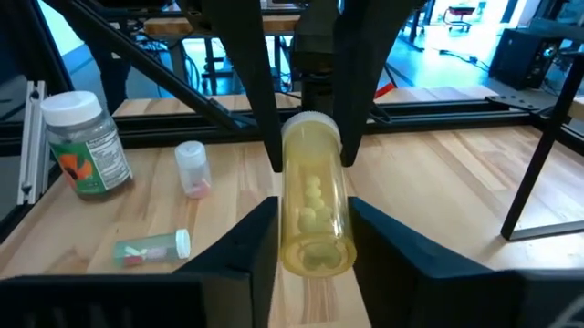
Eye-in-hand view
Tell me if the yellow pill bottle near x=317, y=251 is wider than 0.4 inches. True or false?
Answer:
True
What depth does the camera see the yellow pill bottle near x=317, y=251 at? Round it.
Answer:
4 inches
